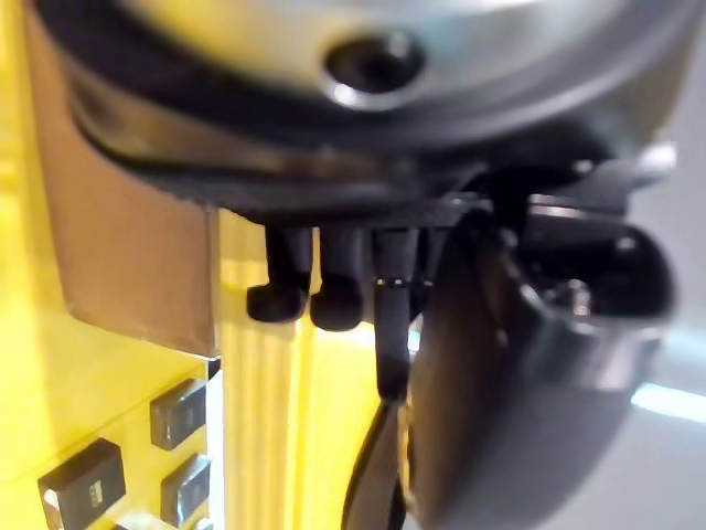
distance camera to point [253, 283]: 16.7 centimeters.
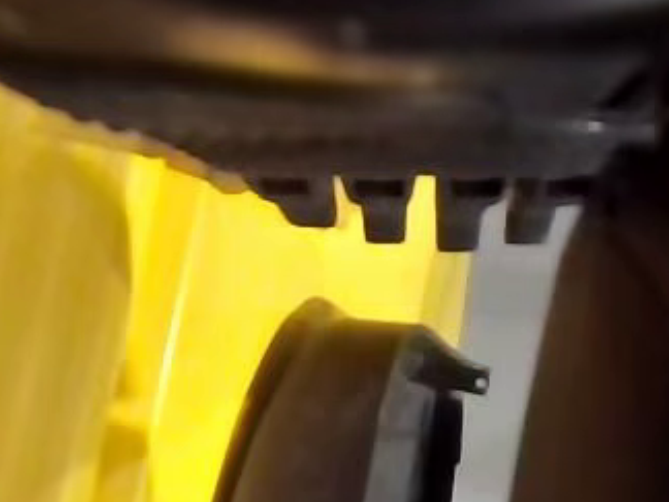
distance camera to point [60, 463]: 12.9 centimeters.
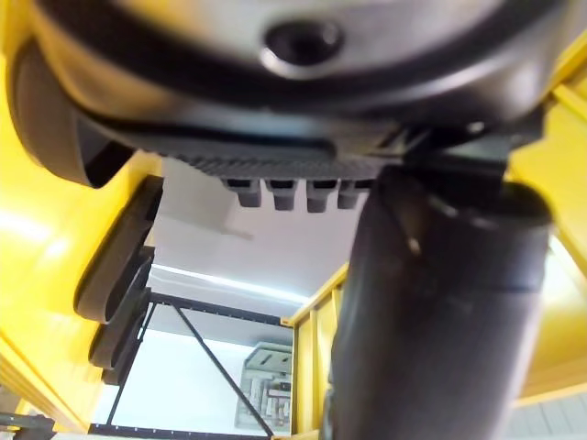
distance camera to point [37, 212]: 24.1 centimeters.
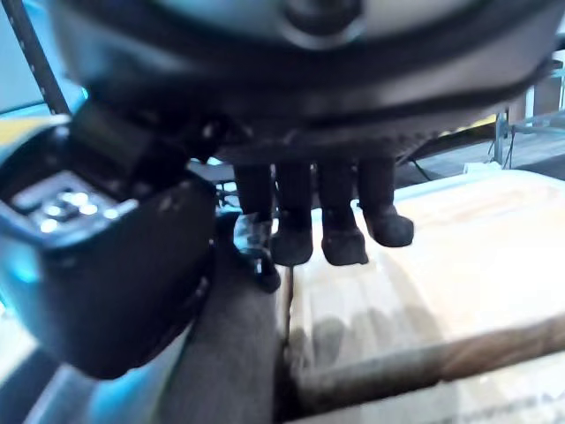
distance camera to point [18, 307]: 4.5 centimeters.
